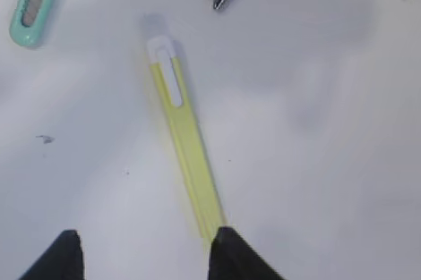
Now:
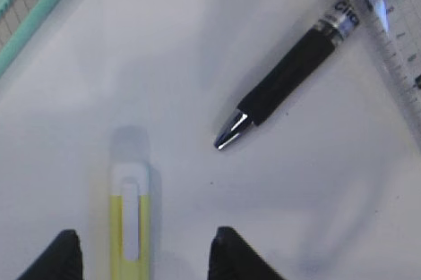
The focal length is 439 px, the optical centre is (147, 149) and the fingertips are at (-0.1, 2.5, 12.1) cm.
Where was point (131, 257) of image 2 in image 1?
[177, 103]
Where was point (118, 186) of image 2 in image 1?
[154, 55]
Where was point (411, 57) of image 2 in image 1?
out of view
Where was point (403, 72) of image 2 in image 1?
out of view
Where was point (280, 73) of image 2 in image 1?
out of view
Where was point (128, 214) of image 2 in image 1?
[167, 73]
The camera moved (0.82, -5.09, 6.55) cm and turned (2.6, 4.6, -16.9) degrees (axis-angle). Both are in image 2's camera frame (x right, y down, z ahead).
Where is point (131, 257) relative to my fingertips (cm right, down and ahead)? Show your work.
Match in image 1: (177, 103)
Lens distortion: small
Corrected for the turn = (177, 103) rotated by (-2.6, -4.6, 16.9) degrees = (151, 128)
Parallax in y = 128 - 257 = -129 px
Pixels from centre = 128 - 149 = -21 px
Depth = (focal length * move down - pixels from centre * move ahead) / parallax = (439 * (-5.09) - (-21) * 6.55) / (-129) = (-2234.51 - (-137.55)) / (-129) = -2096.96 / (-129) = 16.3 cm
Right of the camera = (x - centre x) * depth / focal length = (131 - 147) * 16.3 / 439 = -0.6 cm
Down from the camera = (y - centre y) * depth / focal length = (257 - 149) * 16.3 / 439 = 4.0 cm
From the fingertips = (right, down, depth) - fingertips = (-0.6, 4.0, 16.3) - (-0.1, 2.5, 12.1) = (-0.5, 1.5, 4.2) cm
Between the fingers? no
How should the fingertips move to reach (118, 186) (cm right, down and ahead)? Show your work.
Match in image 1: (154, 55)
Lens distortion: small
Corrected for the turn = (154, 55) rotated by (-2.6, -4.6, 16.9) degrees = (143, 76)
Parallax in y = 76 - 186 = -110 px
Pixels from centre = 76 - 149 = -73 px
Depth = (focal length * move down - pixels from centre * move ahead) / parallax = (439 * (-5.09) - (-73) * 6.55) / (-110) = (-2234.51 - (-478.15)) / (-110) = -1756.36 / (-110) = 16.0 cm
Right of the camera = (x - centre x) * depth / focal length = (118 - 147) * 16.0 / 439 = -1.1 cm
Down from the camera = (y - centre y) * depth / focal length = (186 - 149) * 16.0 / 439 = 1.3 cm
From the fingertips = (right, down, depth) - fingertips = (-1.1, 1.3, 16.0) - (-0.1, 2.5, 12.1) = (-1.0, -1.2, 3.9) cm
Between the fingers? no
